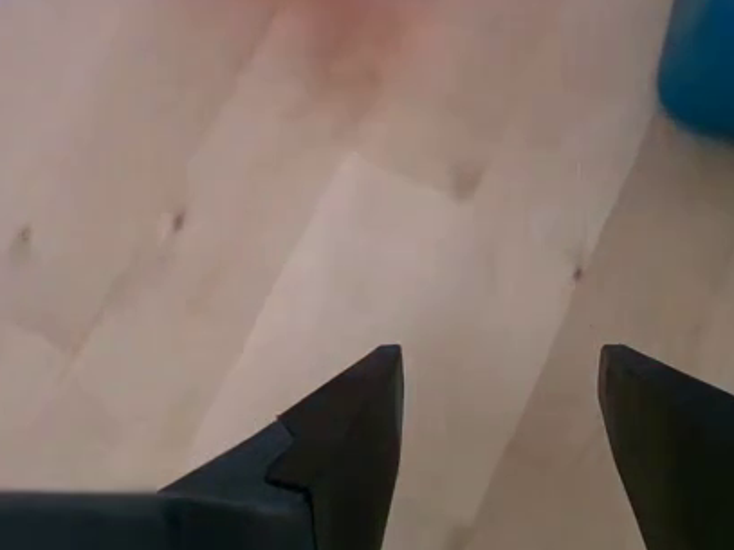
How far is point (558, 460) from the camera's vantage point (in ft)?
0.611

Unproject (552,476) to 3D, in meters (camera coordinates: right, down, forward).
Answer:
(0.061, 0.067, 0.186)

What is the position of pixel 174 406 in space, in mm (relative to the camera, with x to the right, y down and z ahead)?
(-62, 43, 200)

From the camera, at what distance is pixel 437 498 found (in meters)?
0.188

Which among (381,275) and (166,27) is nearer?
(381,275)

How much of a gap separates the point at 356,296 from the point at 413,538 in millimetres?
81

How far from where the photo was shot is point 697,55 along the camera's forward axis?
0.539ft

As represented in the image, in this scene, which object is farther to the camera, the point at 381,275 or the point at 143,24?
the point at 143,24

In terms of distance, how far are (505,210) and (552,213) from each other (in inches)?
0.66

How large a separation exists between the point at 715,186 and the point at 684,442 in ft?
0.528

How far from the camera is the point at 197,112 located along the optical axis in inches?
8.56

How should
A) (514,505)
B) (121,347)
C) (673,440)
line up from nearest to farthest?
(673,440) → (514,505) → (121,347)

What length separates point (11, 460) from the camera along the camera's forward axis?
7.95 inches

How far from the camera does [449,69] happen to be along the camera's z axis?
21.3 centimetres

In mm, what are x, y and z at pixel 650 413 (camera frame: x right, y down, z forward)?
(42, 21, 81)

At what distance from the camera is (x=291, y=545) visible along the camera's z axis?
0.177 ft

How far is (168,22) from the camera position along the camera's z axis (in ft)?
0.736

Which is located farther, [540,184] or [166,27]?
[166,27]

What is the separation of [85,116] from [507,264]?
0.157 meters

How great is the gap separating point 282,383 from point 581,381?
0.329 feet

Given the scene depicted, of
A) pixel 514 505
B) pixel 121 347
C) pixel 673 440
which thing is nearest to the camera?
pixel 673 440

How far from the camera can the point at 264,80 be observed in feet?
0.714

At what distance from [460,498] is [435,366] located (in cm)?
4.3
